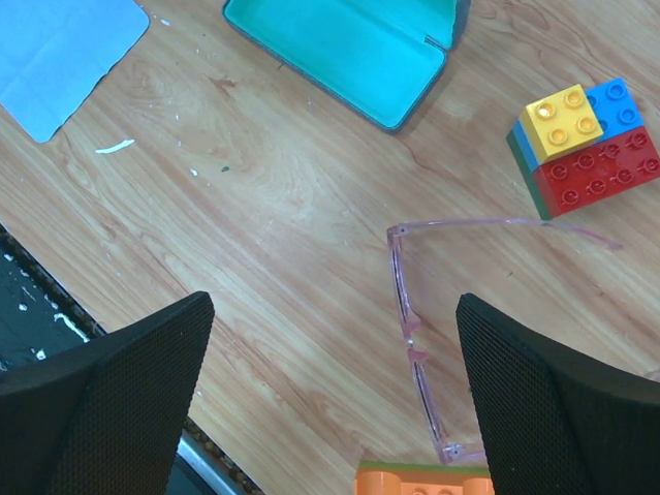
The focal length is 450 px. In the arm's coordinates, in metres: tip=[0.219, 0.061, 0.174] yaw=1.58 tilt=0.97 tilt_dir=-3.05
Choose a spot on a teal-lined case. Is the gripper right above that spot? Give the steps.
Teal-lined case: pixel (368, 47)
Where the gripper would land: (370, 297)
Offset right in the image ≈ -0.001 m
Offset up in the image ≈ 0.181 m
Image right, in the arm's axes = (cos(yaw), sin(yaw)) = (cos(1.58), sin(1.58)) = (-0.009, 1.000)
Image up, in the arm's axes = (-sin(yaw), cos(yaw)) = (-1.000, -0.009)
Move = offset right × image right + offset up × image up = -0.001 × (-0.009, 1.000) + 0.181 × (-1.000, -0.009) = (-0.181, -0.003) m
Target = tip + move = (0.219, 0.061) + (-0.181, -0.003) = (0.038, 0.058) m
Distance to move = √((-0.181)² + (-0.003)²) = 0.181 m
Lined up (within 0.02 m)? 0.181 ≥ 0.02, so no
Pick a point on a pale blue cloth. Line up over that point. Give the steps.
Pale blue cloth: pixel (39, 47)
Where the gripper would land: (370, 297)
Offset right in the image ≈ -0.275 m
Offset up in the image ≈ 0.205 m
Image right, in the arm's axes = (cos(yaw), sin(yaw)) = (cos(1.58), sin(1.58)) = (-0.009, 1.000)
Image up, in the arm's axes = (-sin(yaw), cos(yaw)) = (-1.000, -0.009)
Move = offset right × image right + offset up × image up = -0.275 × (-0.009, 1.000) + 0.205 × (-1.000, -0.009) = (-0.203, -0.277) m
Target = tip + move = (0.219, 0.061) + (-0.203, -0.277) = (0.016, -0.216) m
Distance to move = √((-0.203)² + (-0.277)²) = 0.343 m
Lined up to begin with (within 0.02 m)? 0.343 ≥ 0.02, so no
